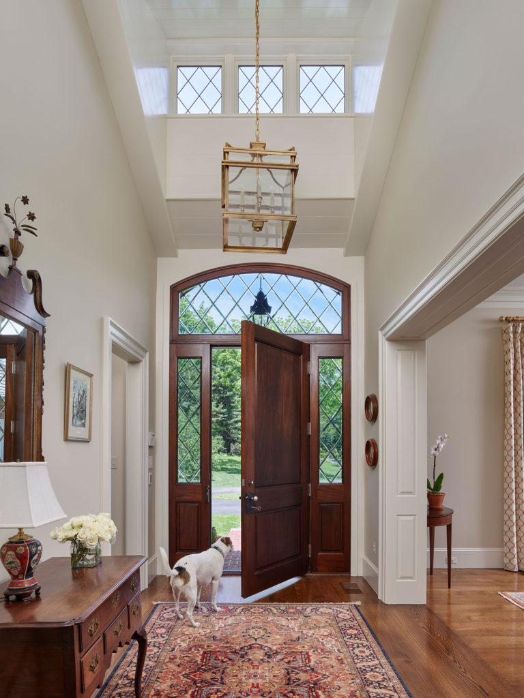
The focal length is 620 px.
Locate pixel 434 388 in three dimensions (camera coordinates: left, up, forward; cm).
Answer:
(-181, -42, 651)

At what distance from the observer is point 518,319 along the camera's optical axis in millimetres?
6543

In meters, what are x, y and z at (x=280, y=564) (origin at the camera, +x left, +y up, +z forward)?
(-0.17, -1.95, 5.58)

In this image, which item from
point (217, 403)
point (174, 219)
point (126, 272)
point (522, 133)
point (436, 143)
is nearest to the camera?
point (522, 133)

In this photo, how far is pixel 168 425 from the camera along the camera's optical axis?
6.25m

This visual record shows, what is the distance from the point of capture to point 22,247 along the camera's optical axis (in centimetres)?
276

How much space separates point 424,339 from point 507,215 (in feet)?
9.22

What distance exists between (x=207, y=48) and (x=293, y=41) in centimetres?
83

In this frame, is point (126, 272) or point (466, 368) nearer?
point (126, 272)

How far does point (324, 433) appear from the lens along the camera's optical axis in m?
6.30

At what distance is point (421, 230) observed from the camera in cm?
412

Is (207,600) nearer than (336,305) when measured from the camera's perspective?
Yes

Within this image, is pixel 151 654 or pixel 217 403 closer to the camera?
pixel 151 654

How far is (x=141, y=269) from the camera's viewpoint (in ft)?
18.5

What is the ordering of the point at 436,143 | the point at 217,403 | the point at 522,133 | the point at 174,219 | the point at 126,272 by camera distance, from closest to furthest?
the point at 522,133 → the point at 436,143 → the point at 126,272 → the point at 174,219 → the point at 217,403

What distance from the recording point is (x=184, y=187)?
5723 mm

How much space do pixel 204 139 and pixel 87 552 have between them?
4.13 metres

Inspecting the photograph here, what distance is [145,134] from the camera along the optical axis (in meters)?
4.84

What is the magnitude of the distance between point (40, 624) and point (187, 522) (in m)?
4.19

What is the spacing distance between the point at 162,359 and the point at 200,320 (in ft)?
1.87

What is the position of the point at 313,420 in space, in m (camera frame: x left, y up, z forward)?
(-0.52, -0.72, 6.27)

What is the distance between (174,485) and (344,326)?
2378mm

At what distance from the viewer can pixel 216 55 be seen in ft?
19.6
